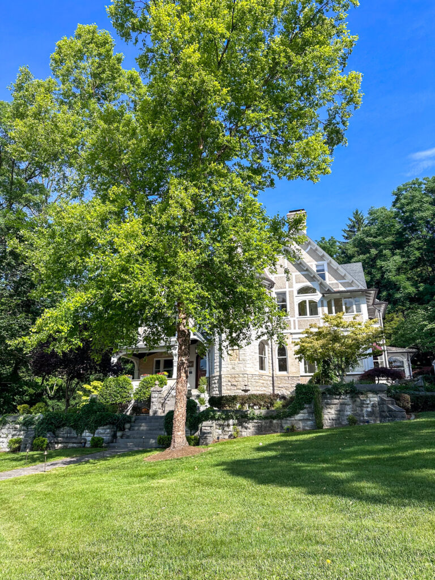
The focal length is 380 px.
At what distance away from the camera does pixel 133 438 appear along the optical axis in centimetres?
1633

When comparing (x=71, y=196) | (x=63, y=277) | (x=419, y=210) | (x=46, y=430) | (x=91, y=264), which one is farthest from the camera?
(x=419, y=210)

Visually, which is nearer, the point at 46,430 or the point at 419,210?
the point at 46,430

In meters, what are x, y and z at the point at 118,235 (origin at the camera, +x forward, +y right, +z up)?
(10.79, -2.85, 1.57)

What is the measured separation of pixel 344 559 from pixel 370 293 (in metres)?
24.9

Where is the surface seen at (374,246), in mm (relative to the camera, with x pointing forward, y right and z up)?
(44875, 18658, 5230)

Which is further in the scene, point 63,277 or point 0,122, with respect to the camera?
point 0,122

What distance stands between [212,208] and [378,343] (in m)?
15.4

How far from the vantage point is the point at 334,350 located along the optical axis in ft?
57.5

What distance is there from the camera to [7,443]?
18.0m

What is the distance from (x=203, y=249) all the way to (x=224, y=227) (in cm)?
86

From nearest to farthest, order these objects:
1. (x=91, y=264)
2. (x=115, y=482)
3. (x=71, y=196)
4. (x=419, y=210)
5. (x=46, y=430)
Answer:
(x=115, y=482) → (x=91, y=264) → (x=46, y=430) → (x=71, y=196) → (x=419, y=210)

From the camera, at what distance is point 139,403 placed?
21594 millimetres

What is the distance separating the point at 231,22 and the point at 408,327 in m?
21.3

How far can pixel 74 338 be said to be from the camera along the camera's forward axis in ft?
35.9

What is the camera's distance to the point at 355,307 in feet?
84.3

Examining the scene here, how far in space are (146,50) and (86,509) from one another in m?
15.2

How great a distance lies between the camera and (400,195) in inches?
1763

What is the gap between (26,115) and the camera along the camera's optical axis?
20.8 metres

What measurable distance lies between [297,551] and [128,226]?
8.49 metres

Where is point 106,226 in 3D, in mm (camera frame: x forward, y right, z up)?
(12250, -3601, 2072)

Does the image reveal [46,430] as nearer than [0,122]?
Yes

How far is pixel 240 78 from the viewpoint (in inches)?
499
